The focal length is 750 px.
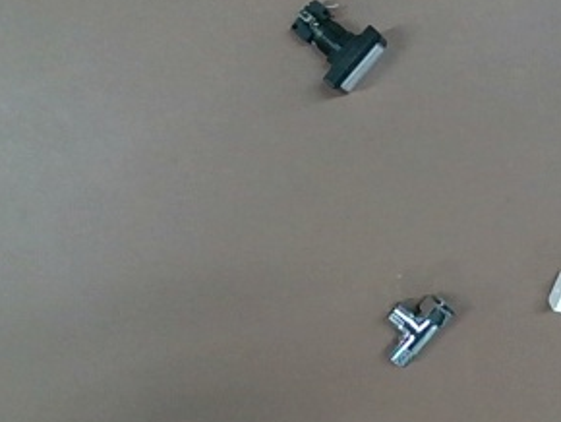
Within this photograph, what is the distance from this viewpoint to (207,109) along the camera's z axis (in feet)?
1.86

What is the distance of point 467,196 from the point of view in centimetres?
54.1

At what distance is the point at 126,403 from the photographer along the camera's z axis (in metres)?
0.61

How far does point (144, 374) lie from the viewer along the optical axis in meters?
0.61

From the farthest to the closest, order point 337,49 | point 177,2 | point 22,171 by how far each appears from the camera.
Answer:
point 22,171 → point 177,2 → point 337,49

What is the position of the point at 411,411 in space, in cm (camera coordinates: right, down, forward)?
(10.1, 15.5, 57.1)

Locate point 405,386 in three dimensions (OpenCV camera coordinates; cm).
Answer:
(9.7, 13.5, 56.9)

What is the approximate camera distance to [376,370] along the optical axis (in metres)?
0.57

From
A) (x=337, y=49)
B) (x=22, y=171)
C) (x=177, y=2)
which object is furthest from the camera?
(x=22, y=171)

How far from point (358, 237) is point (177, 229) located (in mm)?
139

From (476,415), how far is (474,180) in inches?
7.11

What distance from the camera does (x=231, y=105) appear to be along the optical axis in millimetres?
562

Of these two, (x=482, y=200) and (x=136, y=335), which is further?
(x=136, y=335)

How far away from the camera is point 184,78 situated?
56.6 cm

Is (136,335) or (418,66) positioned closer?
(418,66)

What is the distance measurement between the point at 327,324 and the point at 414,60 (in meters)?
0.21

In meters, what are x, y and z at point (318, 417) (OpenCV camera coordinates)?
(0.031, 0.161, 0.585)

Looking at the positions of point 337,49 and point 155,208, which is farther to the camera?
point 155,208

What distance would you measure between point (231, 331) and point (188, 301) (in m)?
0.04

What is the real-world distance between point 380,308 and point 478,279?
3.04 inches

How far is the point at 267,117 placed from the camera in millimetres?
559

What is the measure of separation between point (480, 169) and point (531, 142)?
0.134 ft

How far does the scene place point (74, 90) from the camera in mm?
582
